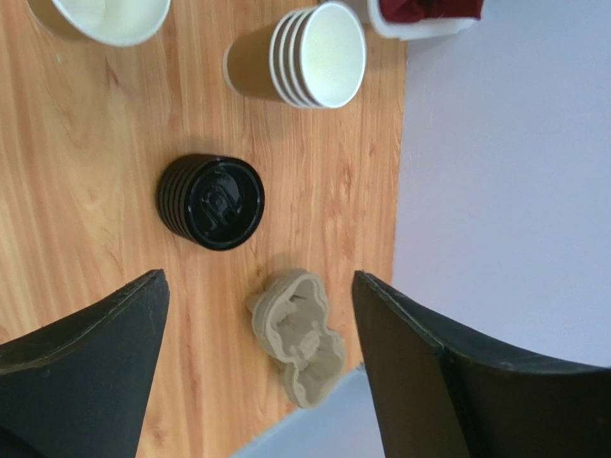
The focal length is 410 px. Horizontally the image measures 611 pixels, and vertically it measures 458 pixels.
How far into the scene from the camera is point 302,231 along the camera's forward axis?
0.587 m

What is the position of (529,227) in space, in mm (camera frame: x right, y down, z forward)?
(320, -2, 626)

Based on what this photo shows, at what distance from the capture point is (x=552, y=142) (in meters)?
0.583

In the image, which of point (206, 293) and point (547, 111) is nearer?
point (206, 293)

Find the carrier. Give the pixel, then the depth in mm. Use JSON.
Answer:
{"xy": [298, 334], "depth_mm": 547}

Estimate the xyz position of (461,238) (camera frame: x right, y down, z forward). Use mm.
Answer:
(252, 16, 698)

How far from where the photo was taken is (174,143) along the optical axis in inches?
16.14

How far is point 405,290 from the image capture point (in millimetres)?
797

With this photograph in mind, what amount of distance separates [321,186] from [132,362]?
50.9 centimetres

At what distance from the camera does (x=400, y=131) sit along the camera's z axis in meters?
0.719

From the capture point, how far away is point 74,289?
364 millimetres

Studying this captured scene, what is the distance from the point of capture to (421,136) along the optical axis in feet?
2.314

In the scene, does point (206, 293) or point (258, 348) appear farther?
point (258, 348)

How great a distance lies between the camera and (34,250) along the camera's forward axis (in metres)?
0.332

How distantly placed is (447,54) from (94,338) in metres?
0.689

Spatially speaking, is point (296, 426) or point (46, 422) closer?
point (46, 422)

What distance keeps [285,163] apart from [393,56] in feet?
0.908

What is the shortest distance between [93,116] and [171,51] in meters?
0.102
